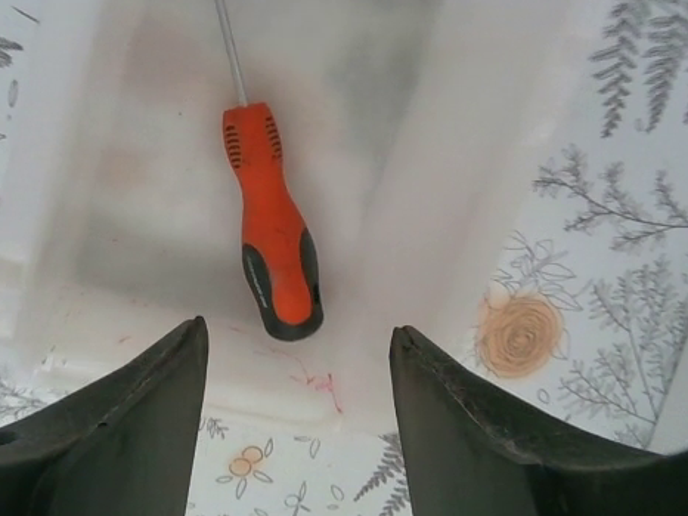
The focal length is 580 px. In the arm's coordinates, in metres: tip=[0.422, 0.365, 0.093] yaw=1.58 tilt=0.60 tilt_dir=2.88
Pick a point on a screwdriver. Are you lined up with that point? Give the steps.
Screwdriver: at (279, 259)
Where the gripper would land if lowered straight down: (272, 274)
Error right in the image ≈ 0.002 m
Error up in the image ≈ 0.005 m
Image right, in the arm's axes = (cos(yaw), sin(yaw)) = (cos(1.58), sin(1.58)) = (-0.009, 1.000)
Image up, in the arm's axes = (-sin(yaw), cos(yaw)) = (-1.000, -0.009)
Move = error right * image right + error up * image up = 0.002 * (-0.009, 1.000) + 0.005 * (-1.000, -0.009) = (-0.005, 0.002) m
New position = tip + move = (0.422, 0.365) + (-0.005, 0.002) = (0.417, 0.367) m
Length of the move = sqrt((-0.005)^2 + 0.002^2) = 0.005 m
Lined up (within 0.02 m)? 0.005 < 0.02, so yes
